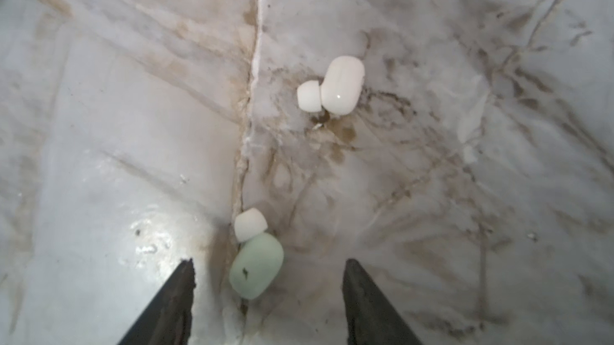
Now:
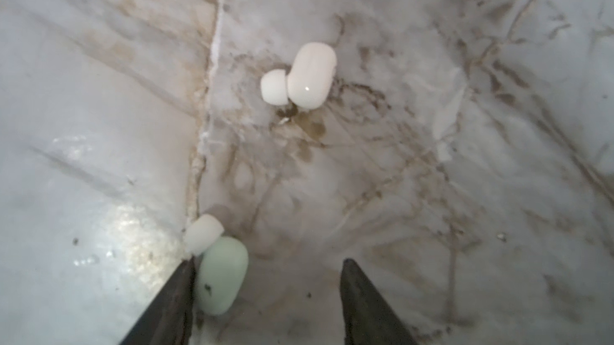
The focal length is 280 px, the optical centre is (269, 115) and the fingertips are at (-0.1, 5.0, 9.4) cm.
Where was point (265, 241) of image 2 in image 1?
[302, 235]
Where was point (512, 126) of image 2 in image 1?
[537, 129]
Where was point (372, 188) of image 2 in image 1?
[401, 188]
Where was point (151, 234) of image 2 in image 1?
[202, 226]
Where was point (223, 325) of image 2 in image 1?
[265, 312]
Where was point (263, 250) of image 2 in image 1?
[300, 244]
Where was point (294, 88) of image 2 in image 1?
[327, 96]
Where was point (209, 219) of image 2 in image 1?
[254, 213]
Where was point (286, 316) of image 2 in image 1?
[323, 306]
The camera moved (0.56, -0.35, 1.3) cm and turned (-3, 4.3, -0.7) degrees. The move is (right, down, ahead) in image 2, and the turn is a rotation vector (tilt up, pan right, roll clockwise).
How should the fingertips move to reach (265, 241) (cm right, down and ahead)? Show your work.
Same point in image 1: (302, 235)
Lens distortion: small
Without the rotation = (302, 235) rotated by (3, -4.3, 0.7) degrees = (279, 218)
Parallax in y = 218 - 241 = -23 px
Pixels from centre = 218 - 115 = 103 px
Depth = (focal length * move down - pixels from centre * move ahead) / parallax = (280 * (-0.35) - 103 * 1.3) / (-23) = (-98 - 133.9) / (-23) = -231.9 / (-23) = 10.1 cm
Right of the camera: about -0.1 cm
Down from the camera: about 4.2 cm
From the fingertips = (right, down, depth) - fingertips = (-0.1, 4.2, 10.1) - (-0.1, 5.0, 9.4) = (0.0, -0.8, 0.7) cm
Between the fingers? maybe
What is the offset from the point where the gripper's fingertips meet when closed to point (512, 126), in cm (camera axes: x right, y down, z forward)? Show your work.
Same point in image 1: (537, 129)
Lens distortion: small
Without the rotation = (537, 129) rotated by (3, -4.3, 0.7) degrees = (499, 117)
Parallax in x = 499 - 512 = -13 px
Pixels from centre = 499 - 269 = 230 px
Depth = (focal length * move right - pixels from centre * move ahead) / parallax = (280 * 0.56 - 230 * 1.3) / (-13) = (156.8 - 299) / (-13) = -142.2 / (-13) = 10.9 cm
Right of the camera = (x - centre x) * depth / focal length = (512 - 269) * 10.9 / 280 = 9.5 cm
Down from the camera = (y - centre y) * depth / focal length = (126 - 115) * 10.9 / 280 = 0.4 cm
From the fingertips = (right, down, depth) - fingertips = (9.5, 0.4, 10.9) - (-0.1, 5.0, 9.4) = (9.6, -4.6, 1.5) cm
Between the fingers? no
